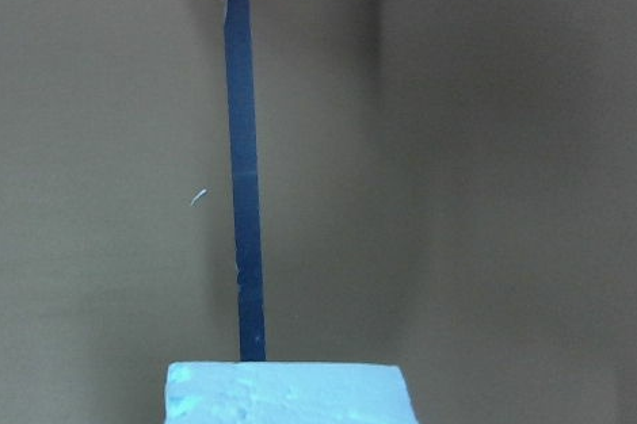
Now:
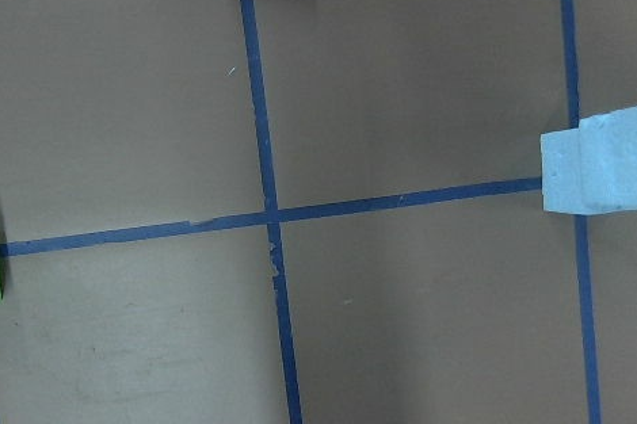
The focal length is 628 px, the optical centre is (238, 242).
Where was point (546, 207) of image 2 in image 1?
out of view
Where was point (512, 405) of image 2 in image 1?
out of view
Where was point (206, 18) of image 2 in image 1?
[153, 85]
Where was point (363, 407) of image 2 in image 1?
out of view
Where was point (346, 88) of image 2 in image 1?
[425, 246]
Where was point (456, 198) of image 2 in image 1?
out of view
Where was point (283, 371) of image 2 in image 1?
out of view
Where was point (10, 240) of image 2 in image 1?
out of view
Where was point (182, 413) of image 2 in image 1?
out of view
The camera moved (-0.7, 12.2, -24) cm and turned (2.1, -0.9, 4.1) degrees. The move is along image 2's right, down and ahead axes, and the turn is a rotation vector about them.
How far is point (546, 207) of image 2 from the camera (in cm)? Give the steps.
In image 1: out of view, so can't triangulate
Estimated depth ≈ 48.5 cm
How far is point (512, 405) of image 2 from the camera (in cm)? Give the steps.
In image 1: out of view, so can't triangulate
Estimated depth ≈ 50.2 cm
